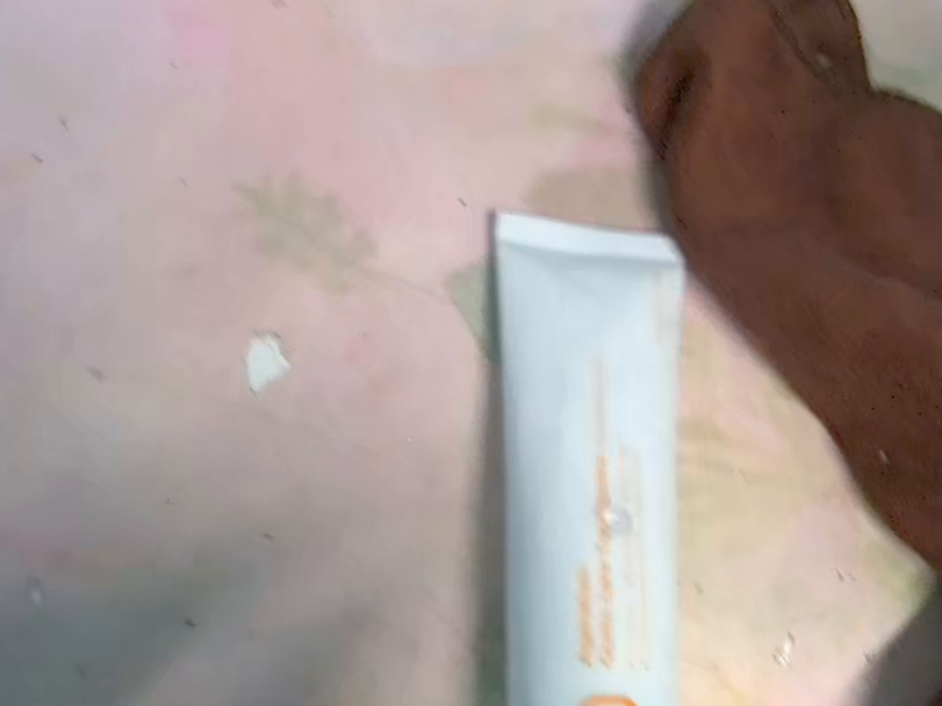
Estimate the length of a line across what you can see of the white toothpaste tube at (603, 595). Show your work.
Physical size ≈ 3.8 cm
Endpoints: (507, 595), (677, 595)
Size in pixels = 677 − 507 = 170 px
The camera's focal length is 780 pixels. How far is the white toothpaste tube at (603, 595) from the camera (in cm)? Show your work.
Depth = focal length × physical size ÷ size in pixels = 780 × 3.8 ÷ 170 = 17.4 cm
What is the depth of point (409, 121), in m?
0.195
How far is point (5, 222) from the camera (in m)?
0.166
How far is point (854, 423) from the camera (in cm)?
19.3
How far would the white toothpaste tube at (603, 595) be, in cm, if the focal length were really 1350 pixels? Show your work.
Depth = focal length × physical size ÷ size in pixels = 1350 × 3.8 ÷ 170 = 30.2 cm
